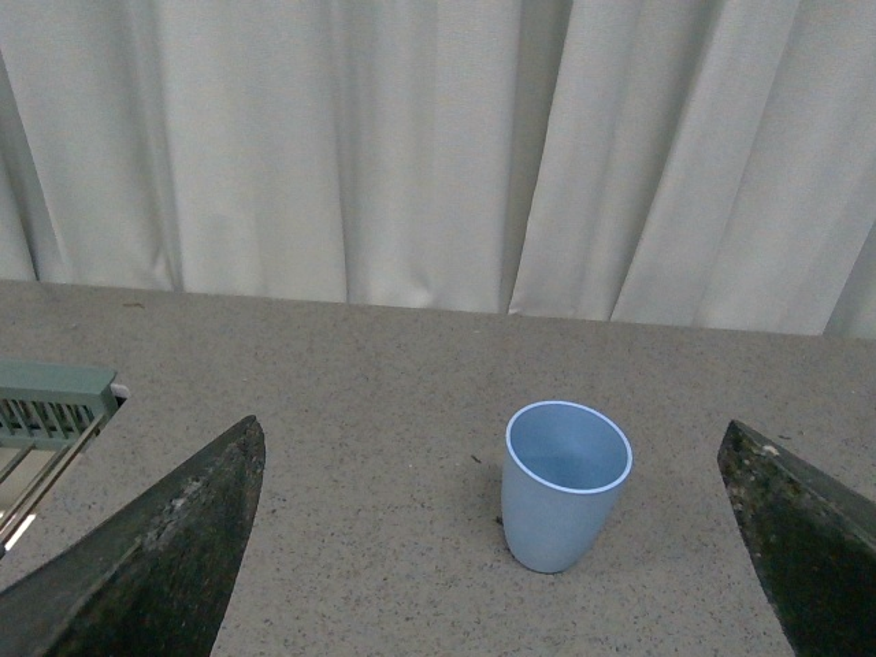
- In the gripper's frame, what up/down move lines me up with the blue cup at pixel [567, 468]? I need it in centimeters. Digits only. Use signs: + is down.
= 21.7
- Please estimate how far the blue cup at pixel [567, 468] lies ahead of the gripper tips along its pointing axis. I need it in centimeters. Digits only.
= 21.9
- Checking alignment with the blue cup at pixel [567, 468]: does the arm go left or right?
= right
